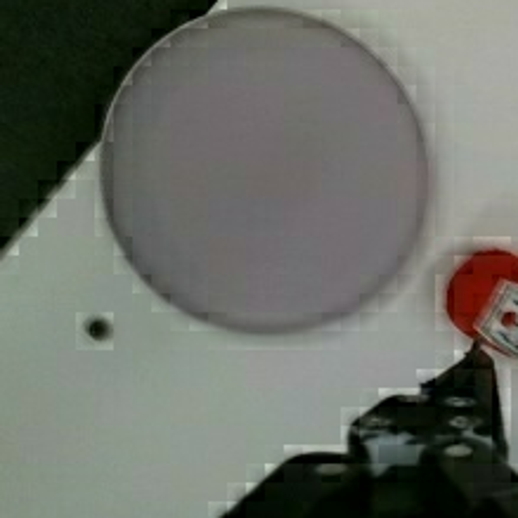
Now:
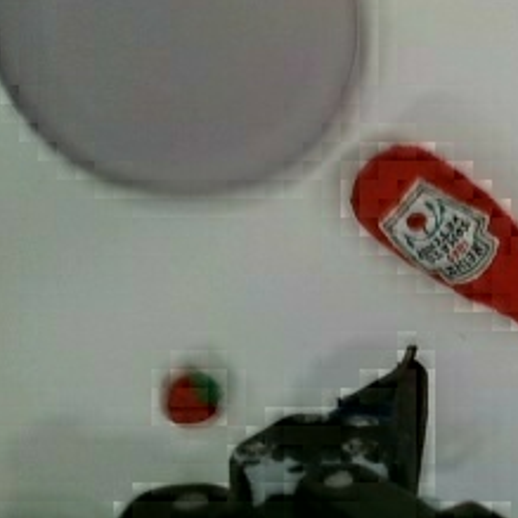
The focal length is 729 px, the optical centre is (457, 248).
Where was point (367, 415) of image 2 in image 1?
on the gripper
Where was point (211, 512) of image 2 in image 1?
on the gripper
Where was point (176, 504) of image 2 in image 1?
on the gripper
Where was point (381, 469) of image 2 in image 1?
on the gripper
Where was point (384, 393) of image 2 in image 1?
on the gripper
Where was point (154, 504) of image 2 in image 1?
on the gripper
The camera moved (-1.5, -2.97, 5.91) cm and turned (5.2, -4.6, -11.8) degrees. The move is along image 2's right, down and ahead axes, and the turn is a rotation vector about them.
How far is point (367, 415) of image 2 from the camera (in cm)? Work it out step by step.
In image 1: it moves with the camera, so can't triangulate
Depth: about 12.8 cm
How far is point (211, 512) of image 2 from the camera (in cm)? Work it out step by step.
In image 1: it moves with the camera, so can't triangulate
Depth: about 9.3 cm
